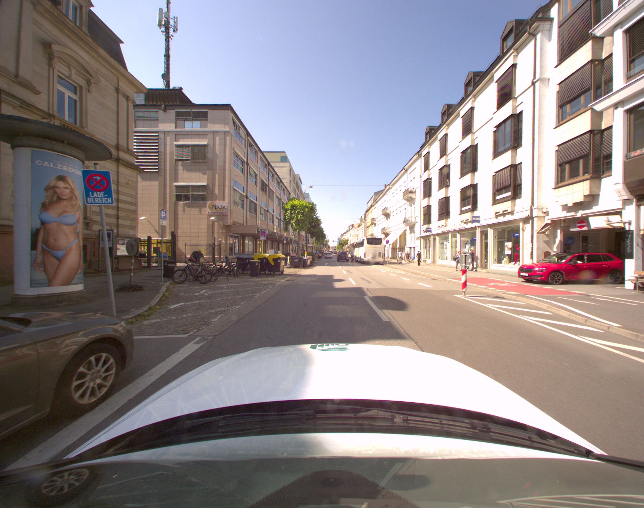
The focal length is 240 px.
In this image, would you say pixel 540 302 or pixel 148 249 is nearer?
pixel 540 302

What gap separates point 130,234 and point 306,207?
15676 mm

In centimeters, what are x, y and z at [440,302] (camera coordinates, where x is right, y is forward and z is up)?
(340, 718, -147)

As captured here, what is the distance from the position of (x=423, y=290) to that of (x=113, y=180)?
31.7ft

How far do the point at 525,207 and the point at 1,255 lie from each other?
24.6m

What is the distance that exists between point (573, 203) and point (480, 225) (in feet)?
22.4

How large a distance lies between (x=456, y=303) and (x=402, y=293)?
1.92m

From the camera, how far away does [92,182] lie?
4496 millimetres

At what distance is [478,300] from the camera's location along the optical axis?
779 centimetres

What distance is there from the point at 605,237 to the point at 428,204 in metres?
16.7

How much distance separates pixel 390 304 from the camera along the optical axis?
22.4 feet

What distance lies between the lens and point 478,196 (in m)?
19.6

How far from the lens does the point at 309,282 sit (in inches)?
482

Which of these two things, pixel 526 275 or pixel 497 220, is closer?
pixel 526 275

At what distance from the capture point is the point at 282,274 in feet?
54.9

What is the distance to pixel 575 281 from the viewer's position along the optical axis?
480 inches

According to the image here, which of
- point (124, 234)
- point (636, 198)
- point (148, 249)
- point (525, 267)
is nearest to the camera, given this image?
point (636, 198)

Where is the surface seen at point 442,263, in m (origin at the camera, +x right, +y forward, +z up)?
(12.31, 25.57, -1.19)

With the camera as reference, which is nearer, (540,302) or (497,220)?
(540,302)

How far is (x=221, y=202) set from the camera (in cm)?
2601

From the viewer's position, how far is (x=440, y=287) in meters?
10.5

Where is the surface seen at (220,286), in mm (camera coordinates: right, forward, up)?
(-4819, 10902, -1522)

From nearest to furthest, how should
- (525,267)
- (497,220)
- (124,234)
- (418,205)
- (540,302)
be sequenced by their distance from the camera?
(540,302), (525,267), (124,234), (497,220), (418,205)
